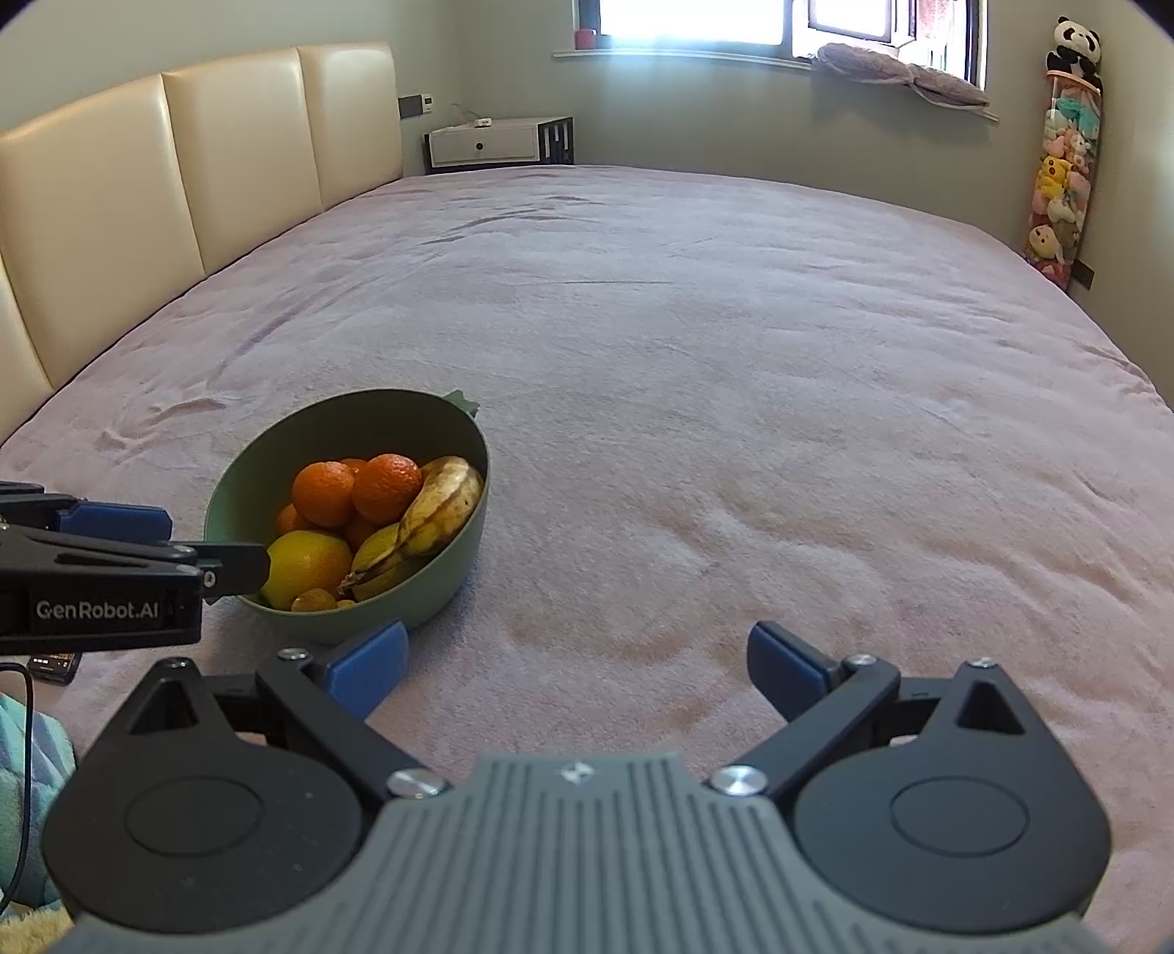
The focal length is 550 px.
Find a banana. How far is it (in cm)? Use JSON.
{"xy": [442, 508], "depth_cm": 28.2}
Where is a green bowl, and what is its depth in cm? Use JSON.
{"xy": [417, 425], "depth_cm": 38.0}
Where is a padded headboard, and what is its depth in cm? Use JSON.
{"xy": [250, 124], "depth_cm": 89.9}
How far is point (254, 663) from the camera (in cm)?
29.6
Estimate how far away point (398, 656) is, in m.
0.12
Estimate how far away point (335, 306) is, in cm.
71.6
